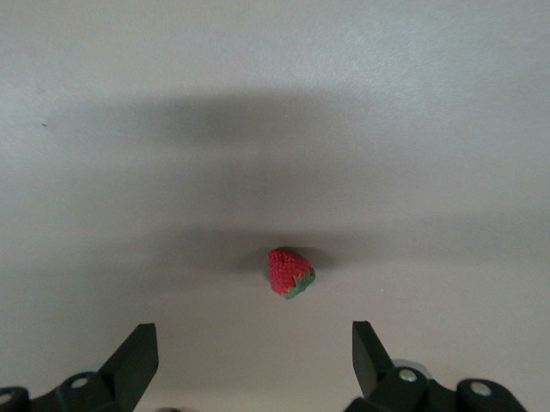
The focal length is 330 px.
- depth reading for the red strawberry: 247 mm
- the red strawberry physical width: 33 mm
